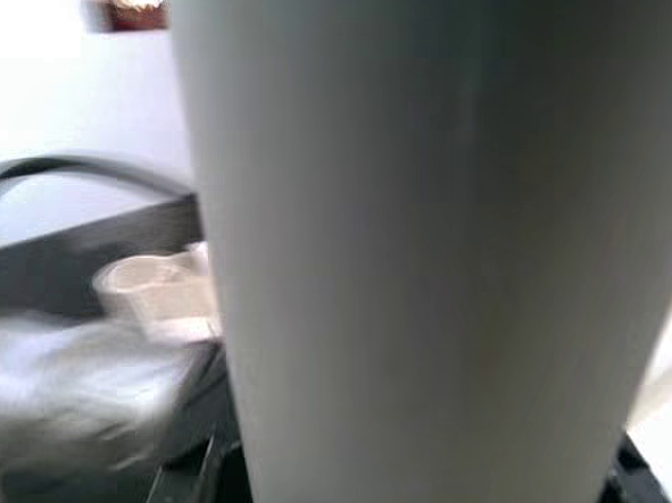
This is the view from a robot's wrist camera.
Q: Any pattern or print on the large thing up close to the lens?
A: No clear pattern, just plain grey shading
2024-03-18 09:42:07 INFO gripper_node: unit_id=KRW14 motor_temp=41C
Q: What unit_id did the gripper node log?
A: The logged unit_id is KRW14.
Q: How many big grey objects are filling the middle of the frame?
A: There is one.
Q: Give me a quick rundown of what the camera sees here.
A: A large, smooth grey object blocks most of the view. To its left are a pale cup-like item, a blurry whitish shiny thing and a dark curved line like a cable, over dark and white areas. The image is blurry and the background is overexposed in places.
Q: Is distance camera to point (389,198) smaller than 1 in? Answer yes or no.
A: No.
